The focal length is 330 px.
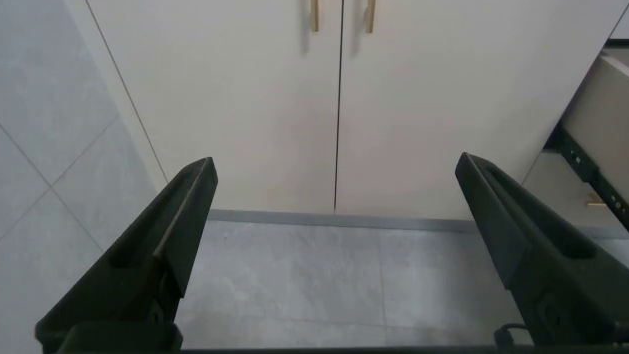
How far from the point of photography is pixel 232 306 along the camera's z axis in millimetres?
752

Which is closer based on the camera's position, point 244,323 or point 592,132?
point 592,132

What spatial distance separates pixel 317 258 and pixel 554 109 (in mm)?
603

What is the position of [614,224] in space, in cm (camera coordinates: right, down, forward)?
(72.8, 11.6, 77.4)

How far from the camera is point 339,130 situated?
0.631 metres

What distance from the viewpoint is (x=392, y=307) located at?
2.442 ft

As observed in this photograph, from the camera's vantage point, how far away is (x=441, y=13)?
0.469 metres

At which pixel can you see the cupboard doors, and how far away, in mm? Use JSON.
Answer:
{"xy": [396, 97], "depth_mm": 571}

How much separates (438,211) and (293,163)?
36.8cm

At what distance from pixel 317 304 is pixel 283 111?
1.477 feet

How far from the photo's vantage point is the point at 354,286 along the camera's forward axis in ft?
2.578

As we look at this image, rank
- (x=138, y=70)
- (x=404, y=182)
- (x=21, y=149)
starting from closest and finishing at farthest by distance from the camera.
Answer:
1. (x=21, y=149)
2. (x=138, y=70)
3. (x=404, y=182)

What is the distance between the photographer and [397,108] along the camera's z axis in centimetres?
58.5

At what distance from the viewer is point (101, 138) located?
0.581m

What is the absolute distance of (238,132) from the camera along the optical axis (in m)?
0.647

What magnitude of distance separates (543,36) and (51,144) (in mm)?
755

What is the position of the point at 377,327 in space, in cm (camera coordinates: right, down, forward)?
(13.9, 33.3, 71.1)

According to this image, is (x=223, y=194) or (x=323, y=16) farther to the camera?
(x=223, y=194)
